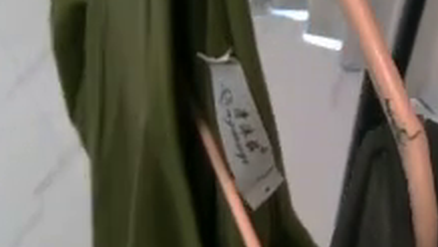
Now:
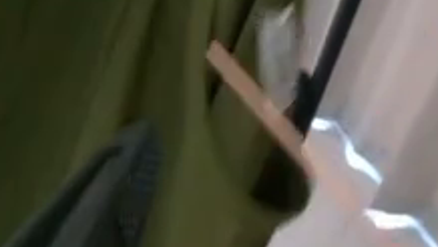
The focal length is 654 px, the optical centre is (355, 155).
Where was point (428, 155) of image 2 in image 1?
out of view
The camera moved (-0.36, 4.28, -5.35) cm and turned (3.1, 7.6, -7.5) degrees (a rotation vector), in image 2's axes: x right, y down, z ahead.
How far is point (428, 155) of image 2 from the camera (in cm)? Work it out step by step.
Same point in image 1: out of view, so can't triangulate
Depth ≈ 159.5 cm
